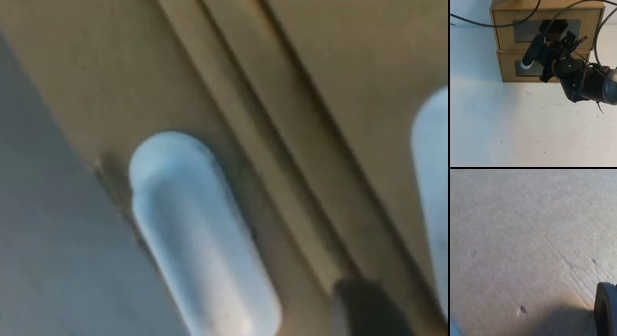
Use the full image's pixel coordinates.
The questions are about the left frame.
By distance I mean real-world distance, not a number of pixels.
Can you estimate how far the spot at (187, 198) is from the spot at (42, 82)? Approx. 29mm
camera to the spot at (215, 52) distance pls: Approx. 119mm
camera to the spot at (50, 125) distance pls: Approx. 140mm
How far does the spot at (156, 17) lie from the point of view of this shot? Approx. 120mm
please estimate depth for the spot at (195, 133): Approx. 126mm
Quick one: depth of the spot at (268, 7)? Approx. 115mm
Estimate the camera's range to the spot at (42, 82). Approx. 131mm
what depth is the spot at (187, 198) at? Approx. 125mm
